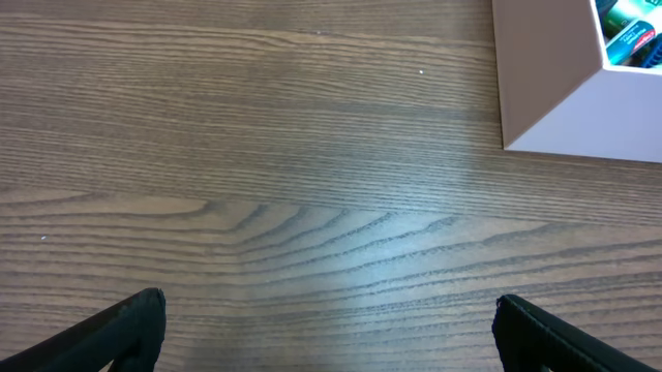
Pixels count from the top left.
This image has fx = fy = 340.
Going 490 millimeters along the direction the fingers point: short of the green packet still? (yes/no)
no
how far left or right do the fingers have to go to be in line with the green packet
Measure in millimeters. Roughly is fine.
right: 240 millimeters
